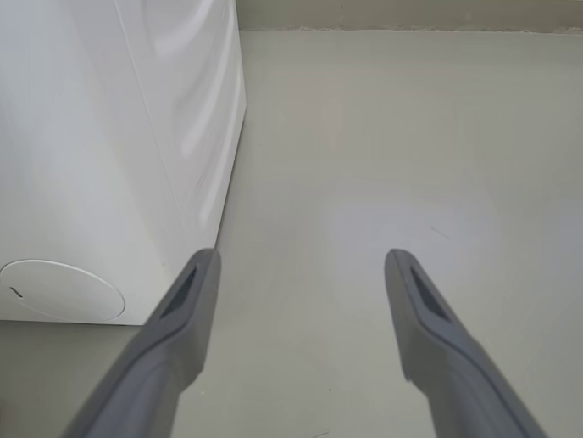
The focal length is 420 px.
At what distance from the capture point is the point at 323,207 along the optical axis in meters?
0.55

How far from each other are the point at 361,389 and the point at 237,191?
0.29 metres

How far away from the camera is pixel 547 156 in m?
0.60

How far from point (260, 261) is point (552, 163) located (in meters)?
0.44

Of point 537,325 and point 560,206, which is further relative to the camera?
point 560,206

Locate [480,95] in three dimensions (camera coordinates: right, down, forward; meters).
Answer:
(0.327, -0.214, 0.720)

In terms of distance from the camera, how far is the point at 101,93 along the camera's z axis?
0.21 metres

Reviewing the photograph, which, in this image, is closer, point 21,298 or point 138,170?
point 138,170

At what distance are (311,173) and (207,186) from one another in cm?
20.3

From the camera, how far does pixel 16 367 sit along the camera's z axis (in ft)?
1.33

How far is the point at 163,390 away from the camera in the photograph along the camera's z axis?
0.229 ft

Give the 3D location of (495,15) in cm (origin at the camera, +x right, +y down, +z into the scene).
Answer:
(44.1, -44.0, 88.6)

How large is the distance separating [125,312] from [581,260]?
1.612 ft

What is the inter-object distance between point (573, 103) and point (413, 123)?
11.23 inches

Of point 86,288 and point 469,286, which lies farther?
point 469,286

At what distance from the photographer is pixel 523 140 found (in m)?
0.63

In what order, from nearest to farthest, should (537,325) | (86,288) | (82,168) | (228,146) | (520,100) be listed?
(82,168) < (86,288) < (537,325) < (228,146) < (520,100)

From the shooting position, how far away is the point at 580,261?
478 millimetres

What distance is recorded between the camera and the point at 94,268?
33.4 centimetres

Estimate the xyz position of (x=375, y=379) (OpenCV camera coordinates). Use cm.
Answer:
(7.6, 14.7, 39.7)

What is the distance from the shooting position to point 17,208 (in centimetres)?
28.1

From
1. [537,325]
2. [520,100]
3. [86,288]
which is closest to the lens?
[86,288]

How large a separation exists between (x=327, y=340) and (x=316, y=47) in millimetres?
645
